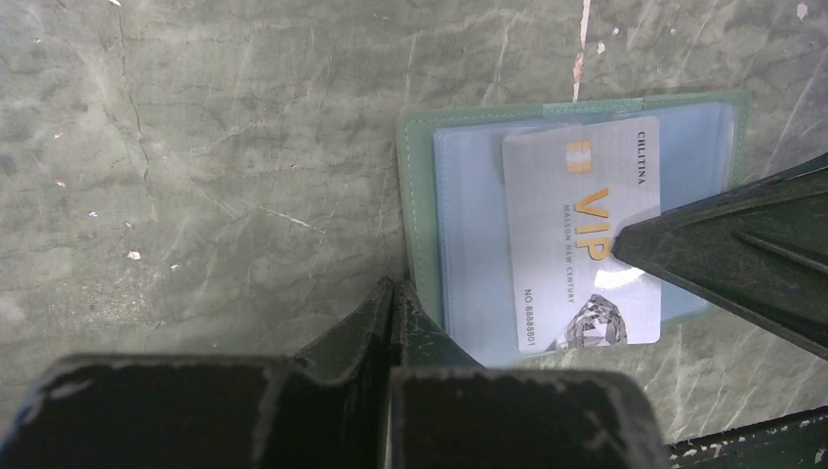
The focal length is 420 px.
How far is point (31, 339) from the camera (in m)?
0.120
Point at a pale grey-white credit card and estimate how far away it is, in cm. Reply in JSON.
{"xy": [579, 168], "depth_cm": 15.2}
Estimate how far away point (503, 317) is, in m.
0.160
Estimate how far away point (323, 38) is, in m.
0.127
